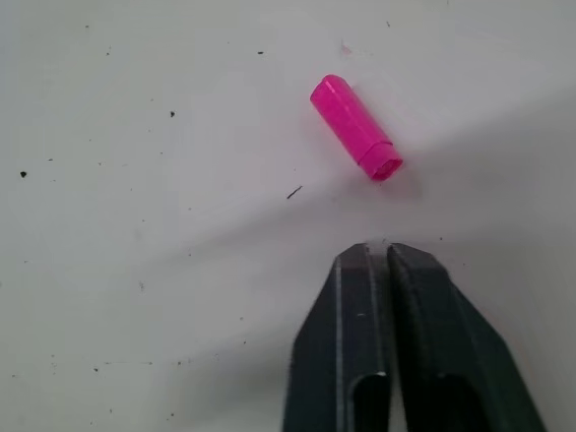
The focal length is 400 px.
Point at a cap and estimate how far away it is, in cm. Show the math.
Pixel: (356, 129)
Endpoints: (320, 81), (391, 175)
Size in pixels = sqrt((391 - 320)^2 + (175 - 81)^2) = 118 px
Physical size: about 3.2 cm
Distance = focal length * physical size / size in pixels = 400 * 3.2 / 118 = 10.8 cm
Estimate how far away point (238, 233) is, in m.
0.110
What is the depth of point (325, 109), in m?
0.108
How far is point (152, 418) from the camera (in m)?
0.097
